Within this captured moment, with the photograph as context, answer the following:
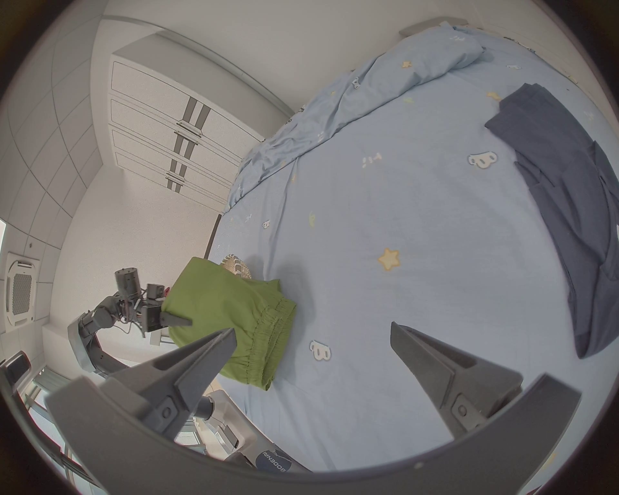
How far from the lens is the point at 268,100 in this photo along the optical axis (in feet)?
3.900

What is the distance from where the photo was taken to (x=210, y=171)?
57.92 inches

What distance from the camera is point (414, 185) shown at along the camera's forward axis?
0.252m

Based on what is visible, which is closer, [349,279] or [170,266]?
[349,279]

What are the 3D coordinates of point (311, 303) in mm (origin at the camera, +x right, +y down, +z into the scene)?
(5, 110, 325)

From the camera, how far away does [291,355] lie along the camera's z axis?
0.308m

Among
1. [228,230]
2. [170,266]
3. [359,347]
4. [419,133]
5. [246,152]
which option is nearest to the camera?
[359,347]

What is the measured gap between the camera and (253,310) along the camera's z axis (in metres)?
0.287

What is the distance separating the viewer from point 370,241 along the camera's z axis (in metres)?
0.282

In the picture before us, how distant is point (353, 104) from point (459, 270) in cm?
54.6

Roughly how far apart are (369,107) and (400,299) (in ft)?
1.750

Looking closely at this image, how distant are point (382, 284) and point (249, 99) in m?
1.620

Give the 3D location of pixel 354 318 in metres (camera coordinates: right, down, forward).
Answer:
(0.073, 0.113, 0.252)

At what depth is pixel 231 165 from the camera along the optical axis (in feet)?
4.567

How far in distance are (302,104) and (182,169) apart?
139.9cm

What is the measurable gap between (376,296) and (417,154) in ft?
0.910

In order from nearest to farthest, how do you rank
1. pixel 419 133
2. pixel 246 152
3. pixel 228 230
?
1. pixel 419 133
2. pixel 228 230
3. pixel 246 152

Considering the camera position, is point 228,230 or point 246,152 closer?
point 228,230

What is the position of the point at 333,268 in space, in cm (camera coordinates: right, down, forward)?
(4.8, 3.8, 31.7)

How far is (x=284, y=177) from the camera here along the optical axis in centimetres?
62.9

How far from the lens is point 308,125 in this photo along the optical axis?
21.31 inches

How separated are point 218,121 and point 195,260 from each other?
4.052 feet

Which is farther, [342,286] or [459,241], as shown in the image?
[342,286]
